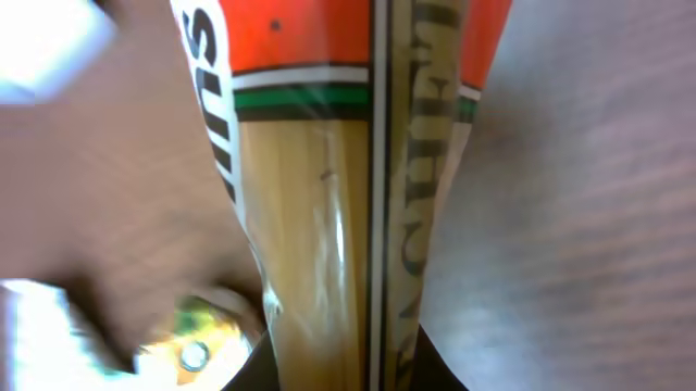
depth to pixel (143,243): 21cm
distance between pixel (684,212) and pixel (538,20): 8cm
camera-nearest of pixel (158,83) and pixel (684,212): Pixel (684,212)
